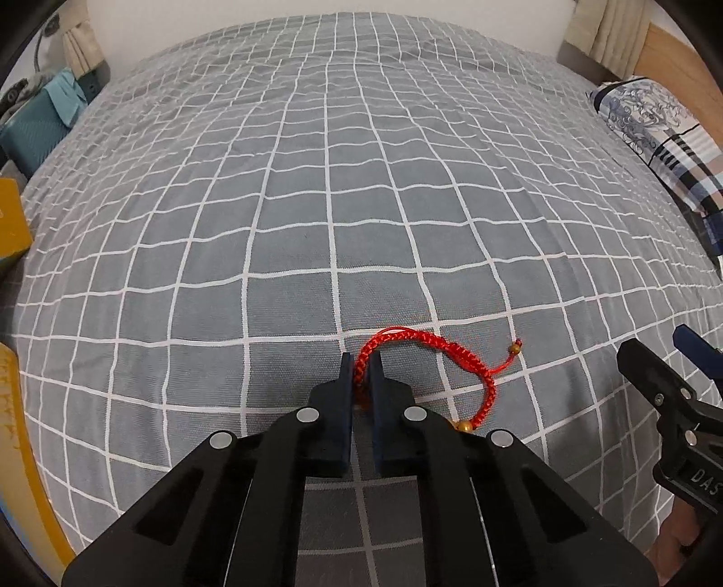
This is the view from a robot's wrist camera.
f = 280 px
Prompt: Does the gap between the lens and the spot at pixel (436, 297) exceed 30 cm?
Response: No.

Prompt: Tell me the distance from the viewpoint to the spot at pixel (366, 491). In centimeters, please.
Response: 10.0 cm.

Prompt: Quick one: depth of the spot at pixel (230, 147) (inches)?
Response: 8.9 in.

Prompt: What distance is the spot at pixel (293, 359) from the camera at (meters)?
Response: 0.126 m.

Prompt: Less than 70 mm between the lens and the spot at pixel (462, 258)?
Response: No.

